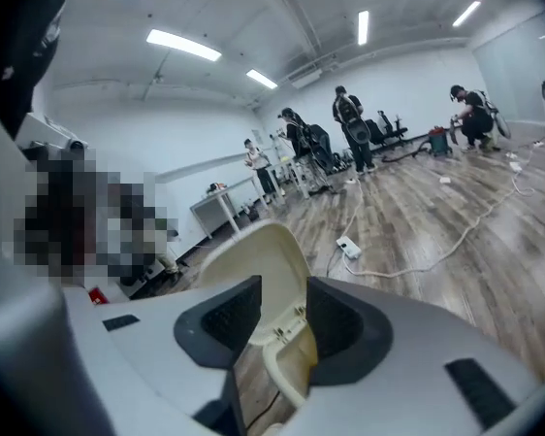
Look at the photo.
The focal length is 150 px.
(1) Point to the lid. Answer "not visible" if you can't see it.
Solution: [258, 259]
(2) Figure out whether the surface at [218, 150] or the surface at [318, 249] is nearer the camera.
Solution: The surface at [318, 249]
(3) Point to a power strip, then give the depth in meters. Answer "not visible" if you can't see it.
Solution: [347, 249], 0.90 metres
